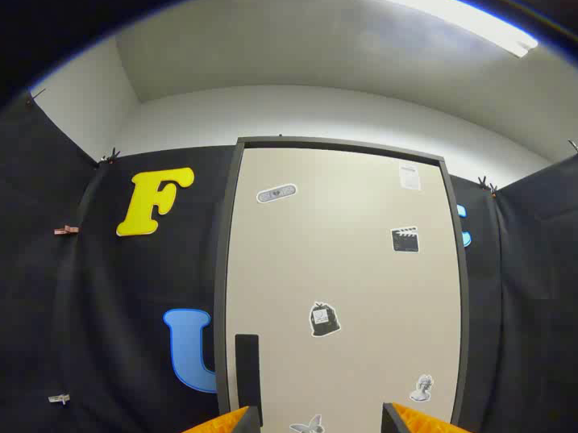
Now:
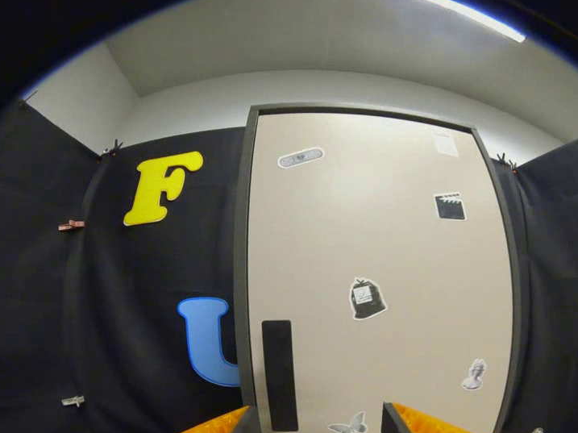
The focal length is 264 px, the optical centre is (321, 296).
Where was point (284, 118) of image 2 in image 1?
[265, 152]
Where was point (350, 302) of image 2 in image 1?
[309, 322]
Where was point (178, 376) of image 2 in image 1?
[159, 380]
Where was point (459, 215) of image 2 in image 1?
[413, 248]
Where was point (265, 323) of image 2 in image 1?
[238, 336]
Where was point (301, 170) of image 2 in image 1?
[276, 204]
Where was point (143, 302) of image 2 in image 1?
[130, 309]
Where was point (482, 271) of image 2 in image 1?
[432, 296]
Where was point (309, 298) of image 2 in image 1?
[276, 317]
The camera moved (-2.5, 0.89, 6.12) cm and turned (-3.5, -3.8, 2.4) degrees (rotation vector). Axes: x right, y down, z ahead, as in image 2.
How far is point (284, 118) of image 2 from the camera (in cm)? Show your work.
Match in image 1: (265, 152)
Lens distortion: too large to triangulate
Depth ≈ 31.2 cm
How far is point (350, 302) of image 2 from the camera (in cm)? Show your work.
Match in image 1: (309, 322)
Lens distortion: small
Without the rotation = (309, 322) rotated by (3.5, 3.8, -2.4) degrees = (327, 306)
Parallax in x = 327 − 350 = -23 px
Pixels from centre = 327 − 321 = 6 px
Depth = (focal length × move right − pixels from centre × move ahead) / parallax = (264 × (-2.5) − 6 × 6.12) / (-23) = (-660 − 36.72) / (-23) = -696.72 / (-23) = 30.3 cm
